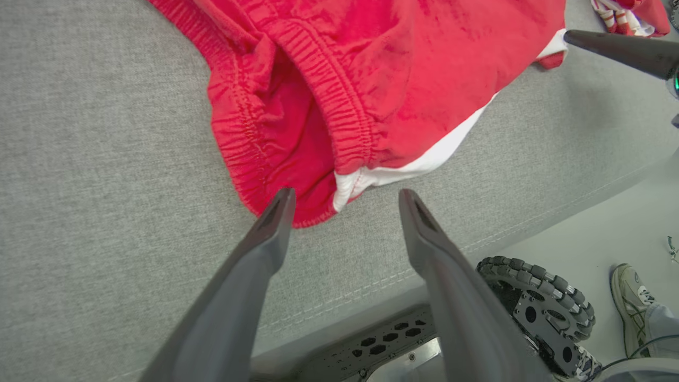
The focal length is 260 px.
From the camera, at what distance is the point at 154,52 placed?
127 mm

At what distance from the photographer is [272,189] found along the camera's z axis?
12.2 centimetres

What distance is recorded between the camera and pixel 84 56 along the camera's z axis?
0.116 metres

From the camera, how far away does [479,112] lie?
0.176m

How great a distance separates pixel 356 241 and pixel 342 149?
7.2cm

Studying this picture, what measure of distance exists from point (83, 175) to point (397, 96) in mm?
146

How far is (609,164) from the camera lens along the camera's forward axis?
0.264 m

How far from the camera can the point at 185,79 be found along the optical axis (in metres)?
0.130

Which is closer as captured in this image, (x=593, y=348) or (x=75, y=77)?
(x=75, y=77)

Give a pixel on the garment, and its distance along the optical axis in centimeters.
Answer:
[398, 68], 11.6 centimeters

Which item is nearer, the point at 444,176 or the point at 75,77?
the point at 75,77

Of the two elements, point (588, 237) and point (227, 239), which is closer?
point (227, 239)

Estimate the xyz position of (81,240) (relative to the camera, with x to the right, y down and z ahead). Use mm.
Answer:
(-115, 26, 110)

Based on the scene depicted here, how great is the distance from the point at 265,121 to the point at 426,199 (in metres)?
0.115

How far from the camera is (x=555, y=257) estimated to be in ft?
2.103

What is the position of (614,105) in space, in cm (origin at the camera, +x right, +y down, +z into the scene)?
(30.9, -8.7, 27.4)

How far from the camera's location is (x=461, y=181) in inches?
7.30

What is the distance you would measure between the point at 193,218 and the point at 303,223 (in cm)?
5.5
